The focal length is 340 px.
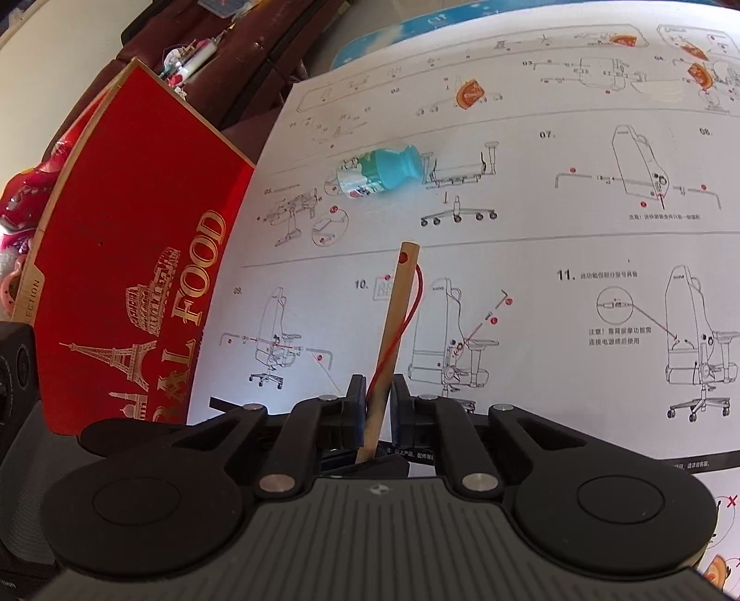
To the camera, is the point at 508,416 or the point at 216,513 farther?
the point at 508,416

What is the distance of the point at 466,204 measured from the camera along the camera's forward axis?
0.728 ft

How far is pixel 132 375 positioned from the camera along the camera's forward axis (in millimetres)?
246

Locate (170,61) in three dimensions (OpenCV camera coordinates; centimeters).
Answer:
(-104.6, -119.1, 117.5)

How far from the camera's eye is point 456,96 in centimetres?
26.1

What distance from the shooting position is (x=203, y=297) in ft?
1.069

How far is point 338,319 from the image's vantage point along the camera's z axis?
24.0 cm

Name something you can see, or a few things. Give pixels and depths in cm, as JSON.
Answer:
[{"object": "stick", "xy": [393, 338], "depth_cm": 13.7}, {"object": "bottle", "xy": [384, 174], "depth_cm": 23.6}, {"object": "red box", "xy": [130, 287], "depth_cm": 24.5}]

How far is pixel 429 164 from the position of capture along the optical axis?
0.249 meters

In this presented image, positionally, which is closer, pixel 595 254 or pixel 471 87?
pixel 595 254

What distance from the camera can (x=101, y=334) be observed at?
21.8 cm

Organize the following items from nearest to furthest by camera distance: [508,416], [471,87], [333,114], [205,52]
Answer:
[508,416] < [471,87] < [333,114] < [205,52]

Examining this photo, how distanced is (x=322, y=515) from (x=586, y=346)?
0.162m

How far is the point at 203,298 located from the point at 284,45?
59.11 inches

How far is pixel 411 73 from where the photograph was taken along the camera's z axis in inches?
11.99

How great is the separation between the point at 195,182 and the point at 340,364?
0.241m

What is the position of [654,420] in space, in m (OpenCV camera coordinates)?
(0.138, 0.061, 0.126)

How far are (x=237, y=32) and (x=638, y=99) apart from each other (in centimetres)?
173.7
